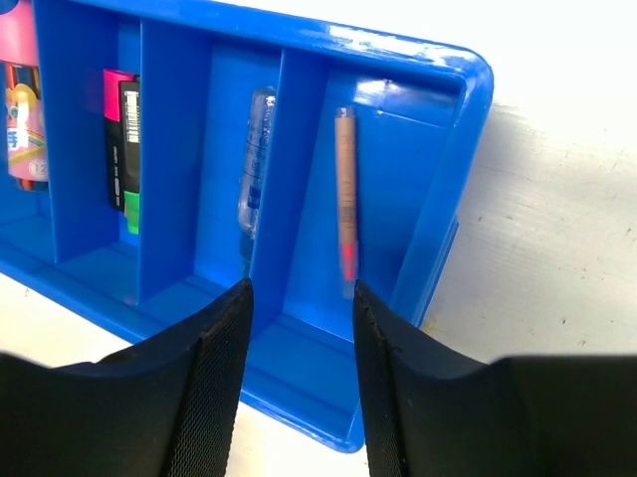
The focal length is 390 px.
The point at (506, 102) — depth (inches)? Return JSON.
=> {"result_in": 7.9}
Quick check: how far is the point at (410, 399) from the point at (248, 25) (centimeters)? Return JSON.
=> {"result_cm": 15.1}
